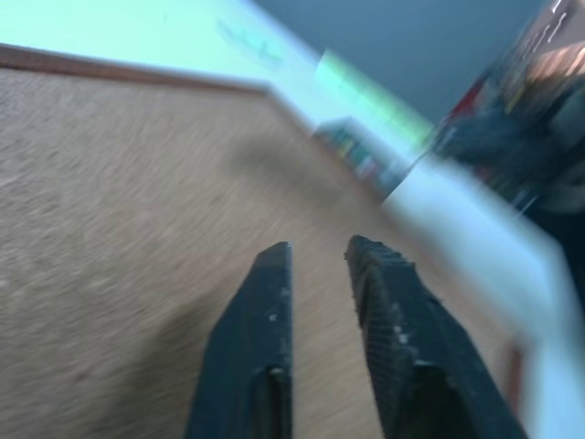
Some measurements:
Seen from the camera, the spot at pixel column 271, row 70 lies at a depth of 18.7 inches.
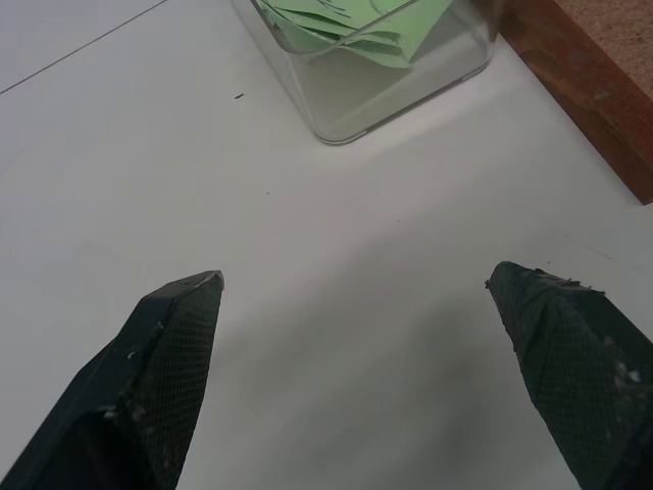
Seen from the camera, the spot at pixel column 523, row 118 lies at a depth of 6.8 inches.
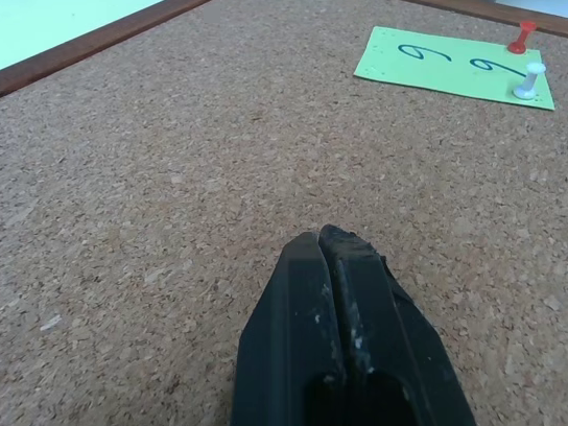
Seen from the camera, the spot at pixel column 362, row 400 lies at a depth of 2.3 inches.
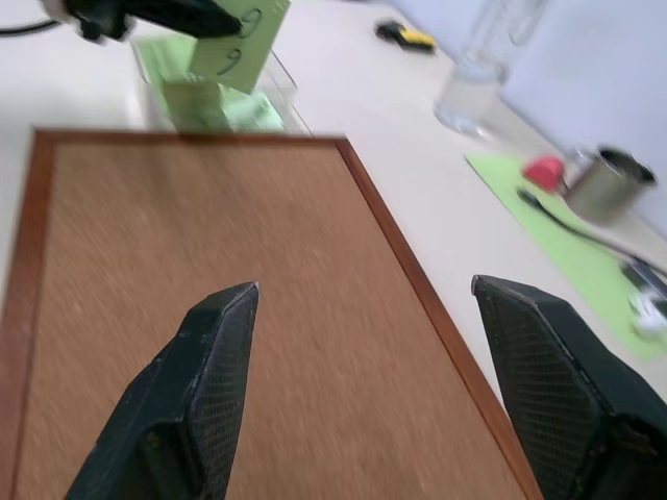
Seen from the camera, the spot at pixel column 395, row 326 lies at a depth of 11.9 inches.
